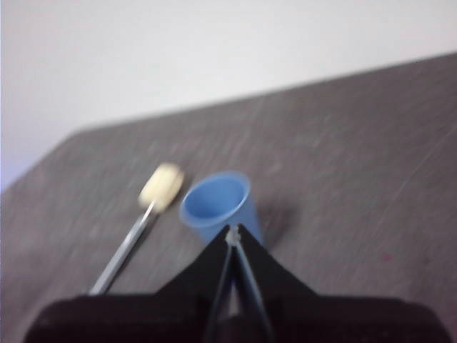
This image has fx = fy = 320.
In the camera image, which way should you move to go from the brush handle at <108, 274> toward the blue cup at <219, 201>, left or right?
right
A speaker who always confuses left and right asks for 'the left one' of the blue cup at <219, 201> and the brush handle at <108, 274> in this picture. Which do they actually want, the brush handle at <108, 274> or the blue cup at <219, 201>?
the blue cup
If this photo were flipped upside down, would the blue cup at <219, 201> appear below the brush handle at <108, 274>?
yes
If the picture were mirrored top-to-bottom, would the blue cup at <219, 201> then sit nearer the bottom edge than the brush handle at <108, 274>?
yes
